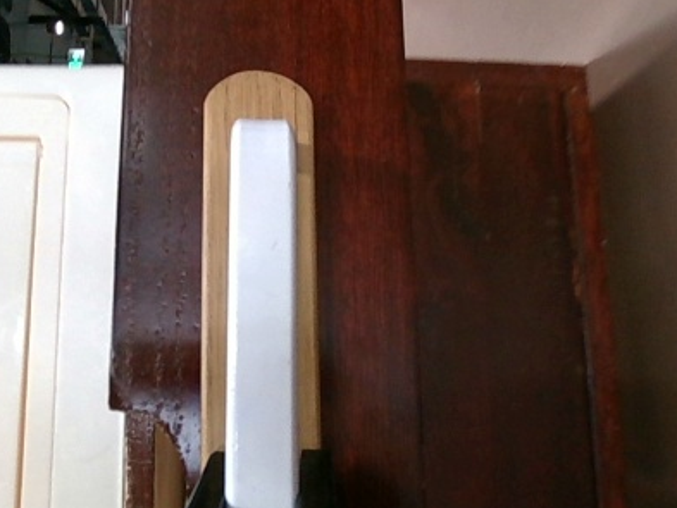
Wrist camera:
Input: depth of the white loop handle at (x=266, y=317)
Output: About 14.6 cm.
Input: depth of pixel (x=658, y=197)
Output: About 25.4 cm.
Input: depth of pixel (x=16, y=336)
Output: About 26.9 cm.
